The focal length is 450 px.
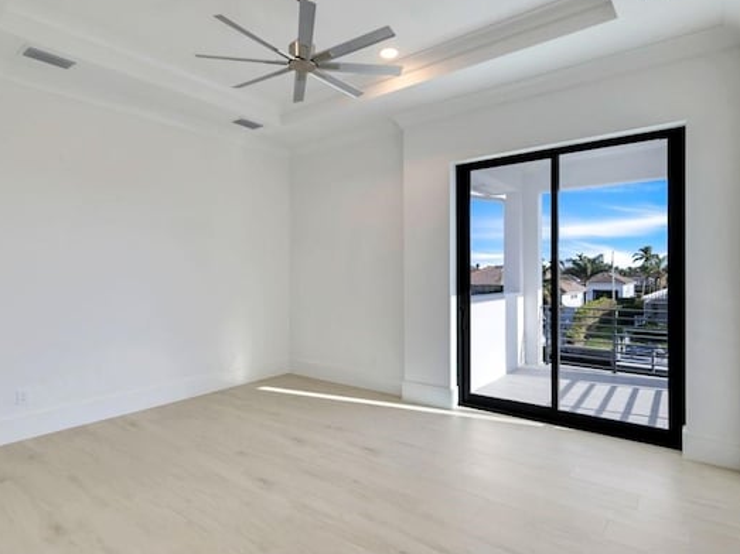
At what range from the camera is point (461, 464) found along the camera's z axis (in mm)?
3060

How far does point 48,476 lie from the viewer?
277 centimetres

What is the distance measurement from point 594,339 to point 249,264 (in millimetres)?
3899

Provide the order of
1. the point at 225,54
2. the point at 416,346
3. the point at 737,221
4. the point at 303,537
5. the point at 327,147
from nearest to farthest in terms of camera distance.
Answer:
the point at 303,537 < the point at 737,221 < the point at 225,54 < the point at 416,346 < the point at 327,147

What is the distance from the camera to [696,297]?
10.3ft

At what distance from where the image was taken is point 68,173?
146 inches

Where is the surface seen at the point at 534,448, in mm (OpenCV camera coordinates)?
(1190, 1253, 3335)

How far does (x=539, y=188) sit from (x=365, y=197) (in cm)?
213

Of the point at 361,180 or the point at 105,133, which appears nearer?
the point at 105,133

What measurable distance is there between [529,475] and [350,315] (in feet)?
8.92

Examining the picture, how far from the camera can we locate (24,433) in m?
3.38

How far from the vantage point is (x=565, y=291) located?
4.69 meters

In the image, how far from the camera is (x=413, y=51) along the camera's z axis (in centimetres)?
366

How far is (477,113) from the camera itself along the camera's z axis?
4141 millimetres

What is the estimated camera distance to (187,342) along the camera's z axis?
4.59m

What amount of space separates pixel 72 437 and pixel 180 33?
125 inches

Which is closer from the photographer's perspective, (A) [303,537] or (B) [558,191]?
(A) [303,537]

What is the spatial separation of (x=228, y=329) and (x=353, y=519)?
3107 mm

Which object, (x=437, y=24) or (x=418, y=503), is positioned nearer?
(x=418, y=503)

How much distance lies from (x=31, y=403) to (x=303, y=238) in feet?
10.4

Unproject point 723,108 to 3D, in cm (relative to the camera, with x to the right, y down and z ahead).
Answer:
(230, -110, 306)

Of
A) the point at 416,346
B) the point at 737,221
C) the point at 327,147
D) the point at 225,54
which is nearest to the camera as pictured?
the point at 737,221

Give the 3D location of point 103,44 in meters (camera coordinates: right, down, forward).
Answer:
(-1.99, -1.74, 3.33)
